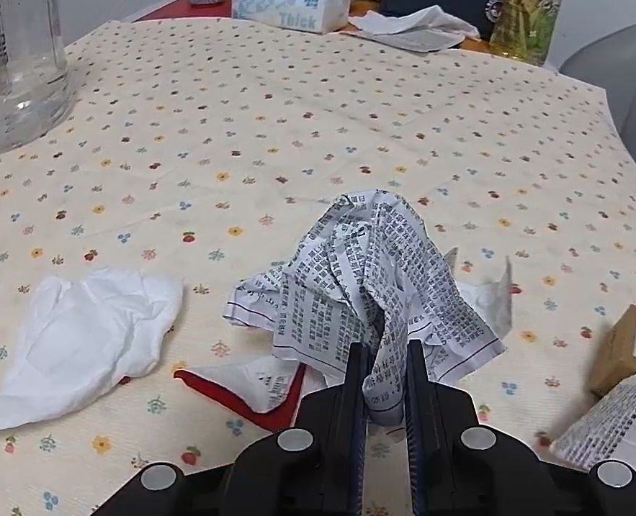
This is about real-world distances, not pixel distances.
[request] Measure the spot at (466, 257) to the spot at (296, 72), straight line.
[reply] approx. 10.7 inches
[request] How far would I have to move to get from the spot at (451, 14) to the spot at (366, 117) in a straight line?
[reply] approx. 14.6 inches
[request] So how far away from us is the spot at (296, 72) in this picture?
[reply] approx. 16.1 inches
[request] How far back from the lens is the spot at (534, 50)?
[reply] approx. 20.2 inches
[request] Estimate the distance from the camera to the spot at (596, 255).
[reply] approx. 9.6 inches
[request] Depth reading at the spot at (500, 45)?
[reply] approx. 21.1 inches
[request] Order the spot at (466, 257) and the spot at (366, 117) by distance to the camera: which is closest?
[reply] the spot at (466, 257)
